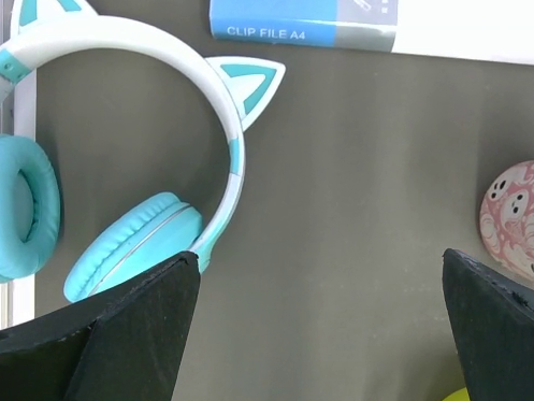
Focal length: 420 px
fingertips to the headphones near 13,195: 20.3 cm
